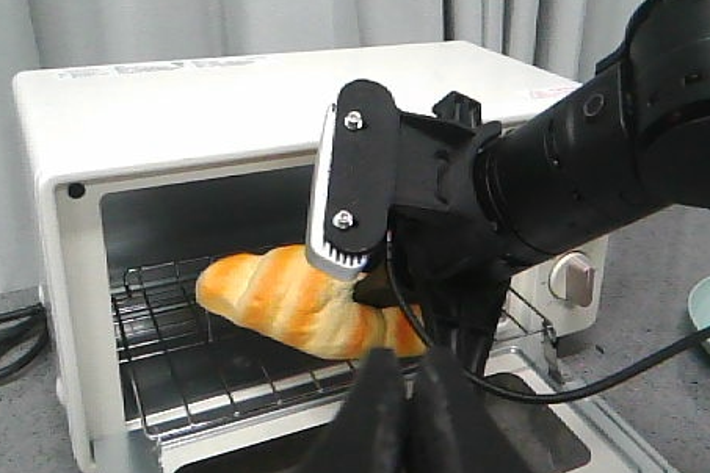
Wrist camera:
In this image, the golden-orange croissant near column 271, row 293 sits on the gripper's left.
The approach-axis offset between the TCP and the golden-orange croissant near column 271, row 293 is 27.4 centimetres.
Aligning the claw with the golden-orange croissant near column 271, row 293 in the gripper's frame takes 7.1 centimetres left and 13.0 centimetres down.
